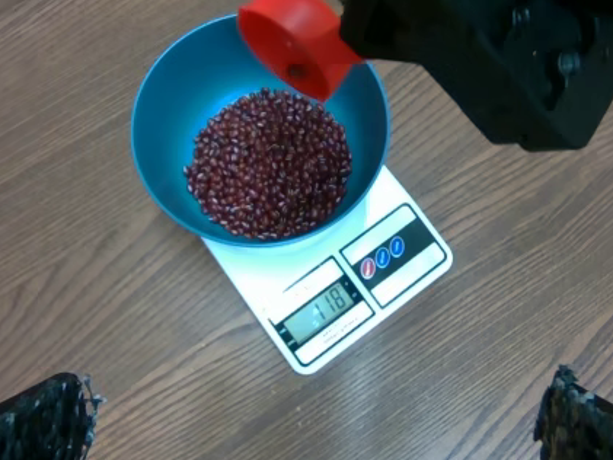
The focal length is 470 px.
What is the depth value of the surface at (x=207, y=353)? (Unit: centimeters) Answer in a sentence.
From the viewpoint of this photo, the surface at (x=207, y=353) is 36.5 centimeters away.
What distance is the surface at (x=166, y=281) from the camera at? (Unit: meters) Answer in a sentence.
Relative to the camera, the surface at (x=166, y=281) sits at a depth of 0.381 meters.
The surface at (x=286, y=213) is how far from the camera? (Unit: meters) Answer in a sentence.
The depth of the surface at (x=286, y=213) is 0.339 meters.
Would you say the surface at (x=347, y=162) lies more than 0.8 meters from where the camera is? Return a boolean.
False
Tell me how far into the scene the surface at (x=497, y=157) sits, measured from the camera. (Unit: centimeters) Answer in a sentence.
From the viewpoint of this photo, the surface at (x=497, y=157) is 40.5 centimeters away.
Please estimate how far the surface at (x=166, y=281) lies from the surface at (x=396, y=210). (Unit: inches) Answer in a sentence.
The distance separating the surface at (x=166, y=281) and the surface at (x=396, y=210) is roughly 7.6 inches.
